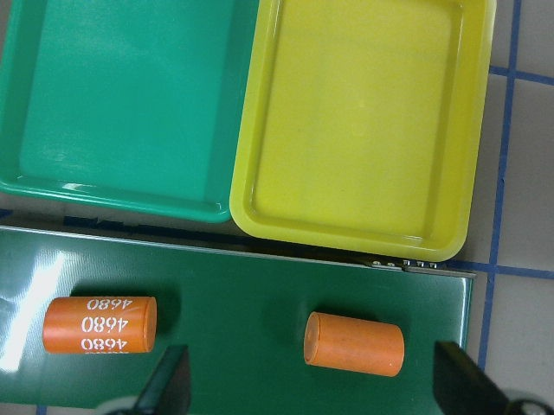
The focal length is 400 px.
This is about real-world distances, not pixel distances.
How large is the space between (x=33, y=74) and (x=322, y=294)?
0.365 m

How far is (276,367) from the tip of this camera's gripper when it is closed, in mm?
235

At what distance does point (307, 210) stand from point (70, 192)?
0.242 m

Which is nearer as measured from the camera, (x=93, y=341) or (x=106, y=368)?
(x=93, y=341)

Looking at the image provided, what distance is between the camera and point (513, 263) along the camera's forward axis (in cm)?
48.1

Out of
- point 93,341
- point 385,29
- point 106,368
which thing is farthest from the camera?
point 385,29

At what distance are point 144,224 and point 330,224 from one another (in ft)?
0.655

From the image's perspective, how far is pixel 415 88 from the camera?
463mm

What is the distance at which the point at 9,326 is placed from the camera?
1.142 ft

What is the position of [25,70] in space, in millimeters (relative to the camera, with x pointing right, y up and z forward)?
(-253, 137, 399)

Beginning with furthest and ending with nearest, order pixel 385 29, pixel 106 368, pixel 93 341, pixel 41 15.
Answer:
pixel 385 29 → pixel 41 15 → pixel 106 368 → pixel 93 341

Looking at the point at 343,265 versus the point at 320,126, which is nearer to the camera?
the point at 343,265

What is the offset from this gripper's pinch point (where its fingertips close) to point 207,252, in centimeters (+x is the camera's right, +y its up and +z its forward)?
(-7.7, 1.6, 20.7)

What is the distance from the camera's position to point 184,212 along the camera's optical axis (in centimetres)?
40.5

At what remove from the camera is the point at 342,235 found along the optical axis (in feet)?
1.402

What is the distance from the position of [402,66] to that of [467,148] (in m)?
0.119

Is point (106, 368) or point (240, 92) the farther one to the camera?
point (240, 92)

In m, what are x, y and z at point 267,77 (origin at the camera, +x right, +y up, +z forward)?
(-0.012, 0.140, 0.432)

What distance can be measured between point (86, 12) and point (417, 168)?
15.55 inches

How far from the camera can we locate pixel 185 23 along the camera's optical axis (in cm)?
43.0

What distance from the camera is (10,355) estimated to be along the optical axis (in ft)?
1.143

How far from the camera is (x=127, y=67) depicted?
421 mm

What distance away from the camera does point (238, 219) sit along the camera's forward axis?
0.407 metres

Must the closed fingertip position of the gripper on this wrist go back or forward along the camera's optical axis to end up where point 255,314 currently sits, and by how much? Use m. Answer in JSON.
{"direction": "forward", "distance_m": 0.213}

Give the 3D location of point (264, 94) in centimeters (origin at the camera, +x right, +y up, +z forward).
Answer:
(-1.5, 12.1, 43.0)

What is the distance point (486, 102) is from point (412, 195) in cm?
14.6

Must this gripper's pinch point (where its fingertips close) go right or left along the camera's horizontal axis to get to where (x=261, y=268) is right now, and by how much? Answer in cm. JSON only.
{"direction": "left", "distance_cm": 2.8}
